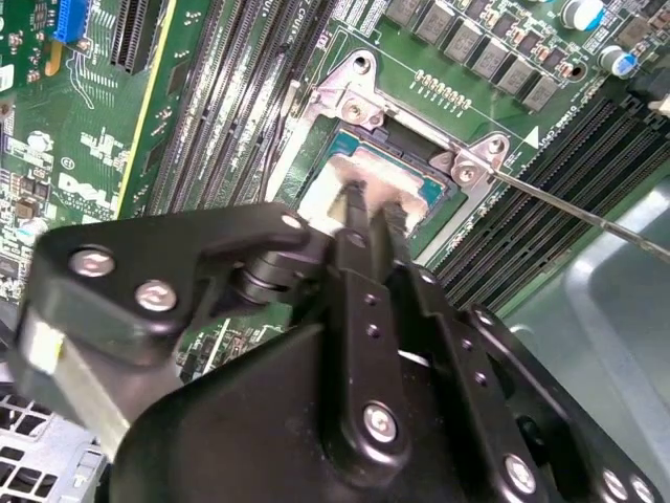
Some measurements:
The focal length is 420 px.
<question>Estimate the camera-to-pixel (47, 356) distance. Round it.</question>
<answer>Pixel (47, 356) has a depth from the camera of 3 in.</answer>
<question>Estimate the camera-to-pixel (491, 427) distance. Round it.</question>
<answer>Pixel (491, 427) has a depth from the camera of 3 in.</answer>
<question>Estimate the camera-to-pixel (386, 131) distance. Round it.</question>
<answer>Pixel (386, 131) has a depth from the camera of 6 in.</answer>
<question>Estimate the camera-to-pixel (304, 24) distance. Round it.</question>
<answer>Pixel (304, 24) has a depth from the camera of 5 in.</answer>
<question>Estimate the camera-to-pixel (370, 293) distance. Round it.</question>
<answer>Pixel (370, 293) has a depth from the camera of 4 in.</answer>
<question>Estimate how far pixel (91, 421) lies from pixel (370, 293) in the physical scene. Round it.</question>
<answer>A straight line from pixel (370, 293) to pixel (91, 421) would be 2 in long.</answer>
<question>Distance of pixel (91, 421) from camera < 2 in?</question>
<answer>no</answer>
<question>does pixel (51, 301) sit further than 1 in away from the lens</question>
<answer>yes</answer>
